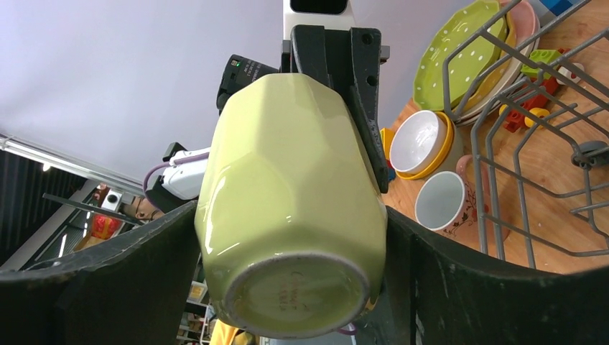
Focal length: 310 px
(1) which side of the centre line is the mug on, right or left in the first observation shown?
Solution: right
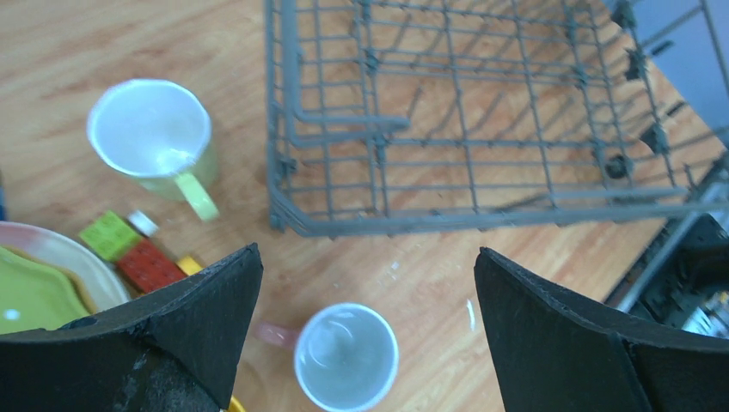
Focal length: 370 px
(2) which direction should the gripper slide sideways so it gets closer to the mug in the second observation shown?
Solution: left
